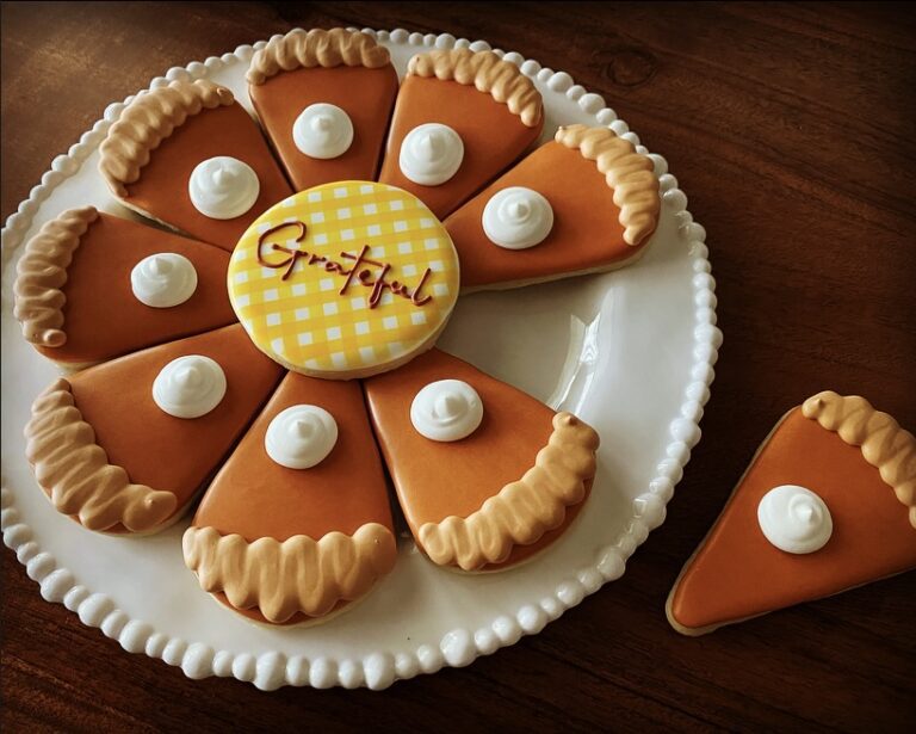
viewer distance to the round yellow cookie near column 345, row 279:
43.5 cm.
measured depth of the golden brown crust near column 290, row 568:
38.6 cm.
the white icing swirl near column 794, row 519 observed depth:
41.2 cm.
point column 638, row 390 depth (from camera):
43.3 cm.
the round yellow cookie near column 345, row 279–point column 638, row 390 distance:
10.3 cm.
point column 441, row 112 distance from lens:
47.0 cm.
